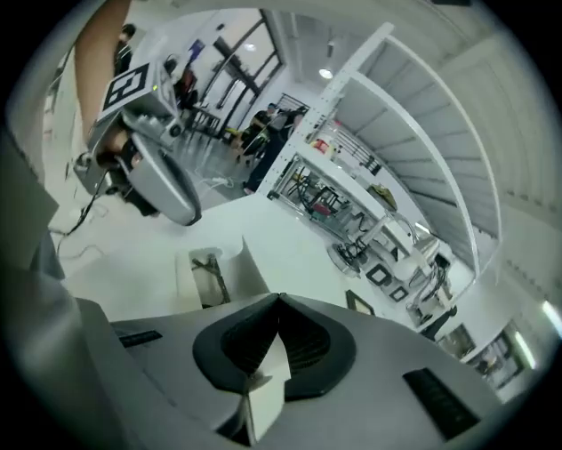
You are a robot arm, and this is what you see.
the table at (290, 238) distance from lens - 38.2 cm
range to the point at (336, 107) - 66.4 cm
